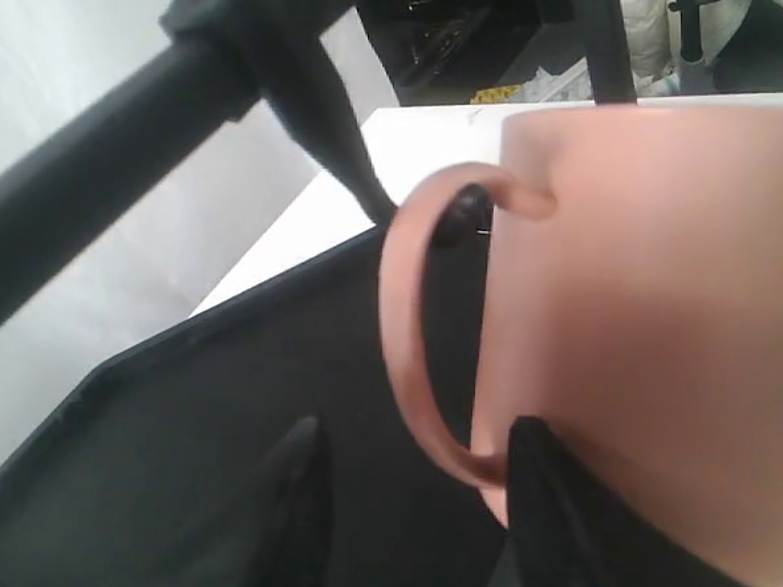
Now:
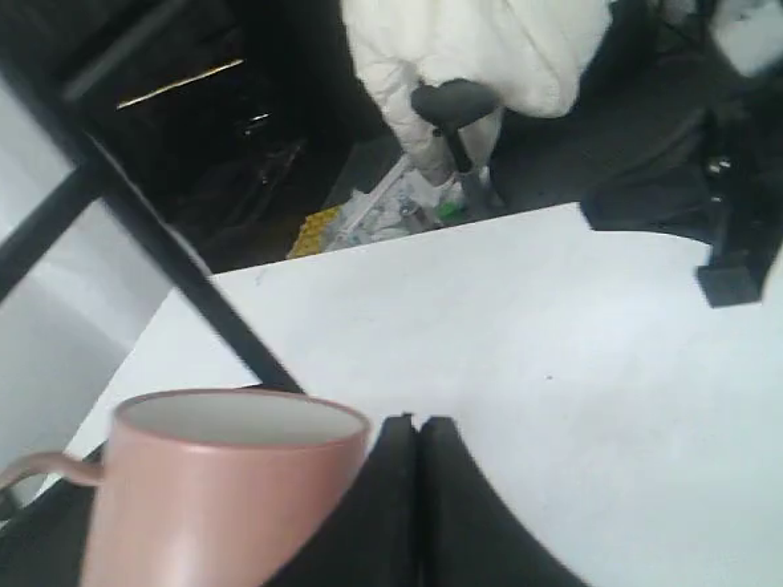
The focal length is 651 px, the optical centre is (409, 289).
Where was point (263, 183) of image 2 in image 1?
[435, 51]
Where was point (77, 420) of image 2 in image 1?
[257, 228]
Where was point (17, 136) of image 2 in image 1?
out of view
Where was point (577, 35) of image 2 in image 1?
out of view
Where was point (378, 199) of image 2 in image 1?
[566, 85]
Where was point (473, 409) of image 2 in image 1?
hidden
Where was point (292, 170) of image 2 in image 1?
[468, 42]
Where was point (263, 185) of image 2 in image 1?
[434, 53]
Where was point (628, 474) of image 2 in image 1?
out of view
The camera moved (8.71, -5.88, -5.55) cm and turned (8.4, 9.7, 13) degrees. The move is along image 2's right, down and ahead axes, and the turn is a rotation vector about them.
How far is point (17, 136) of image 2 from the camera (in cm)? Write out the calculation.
In image 1: out of view, so can't triangulate
Depth by eye: about 69.2 cm
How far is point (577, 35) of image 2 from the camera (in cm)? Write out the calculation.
In image 1: out of view, so can't triangulate
Depth by eye: about 121.0 cm
